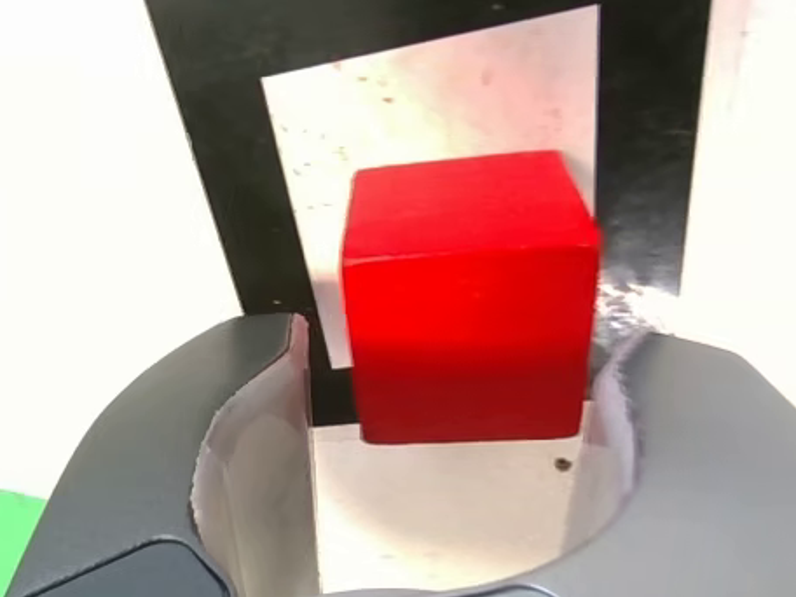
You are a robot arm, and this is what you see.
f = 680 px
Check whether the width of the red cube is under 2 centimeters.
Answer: No
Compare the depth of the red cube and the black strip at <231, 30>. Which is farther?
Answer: black strip
